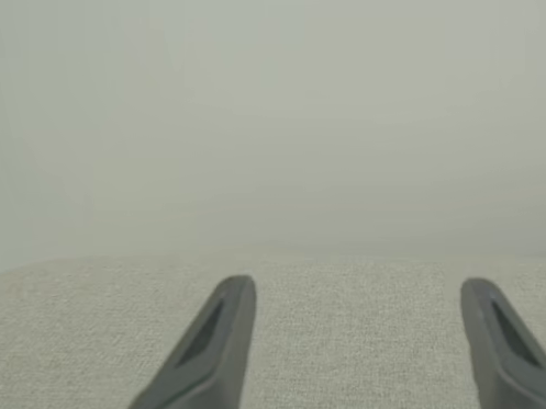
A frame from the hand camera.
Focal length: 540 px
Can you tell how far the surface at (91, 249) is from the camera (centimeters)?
About 86.6 cm.
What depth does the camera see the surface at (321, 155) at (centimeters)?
Its depth is about 72.3 cm.
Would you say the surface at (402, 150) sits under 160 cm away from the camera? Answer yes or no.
yes
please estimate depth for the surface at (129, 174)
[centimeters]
80.1 cm, roughly.
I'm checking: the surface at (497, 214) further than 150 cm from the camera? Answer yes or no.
no
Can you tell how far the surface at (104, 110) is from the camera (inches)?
About 30.3 in.
